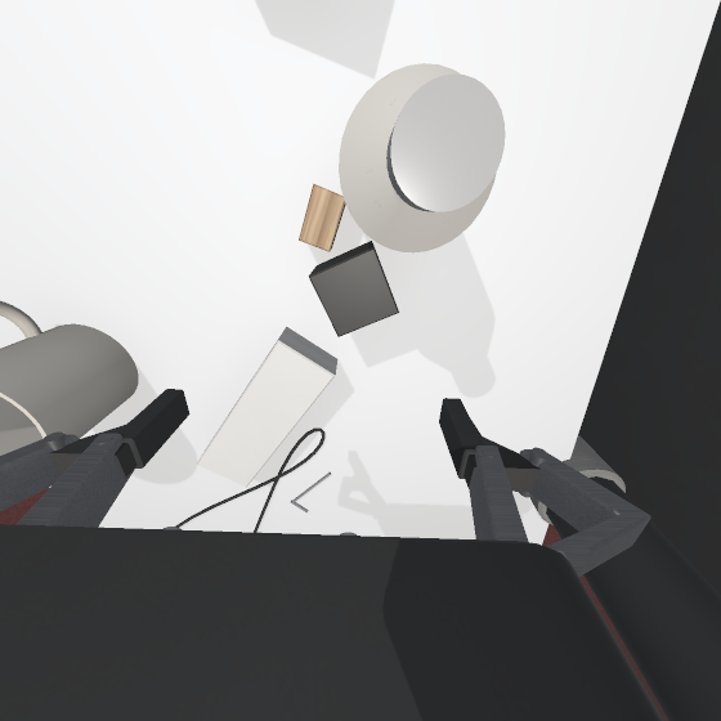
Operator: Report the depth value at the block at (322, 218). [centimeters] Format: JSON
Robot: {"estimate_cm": 19.5}
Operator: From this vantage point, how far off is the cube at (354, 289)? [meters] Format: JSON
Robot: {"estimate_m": 0.194}
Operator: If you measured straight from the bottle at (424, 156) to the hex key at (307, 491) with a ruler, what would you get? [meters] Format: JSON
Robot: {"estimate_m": 0.333}
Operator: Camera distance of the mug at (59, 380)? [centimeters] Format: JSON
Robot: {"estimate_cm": 20.6}
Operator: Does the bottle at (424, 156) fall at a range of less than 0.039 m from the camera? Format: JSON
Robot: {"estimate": false}
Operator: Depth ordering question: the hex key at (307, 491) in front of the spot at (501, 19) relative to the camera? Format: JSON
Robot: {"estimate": false}
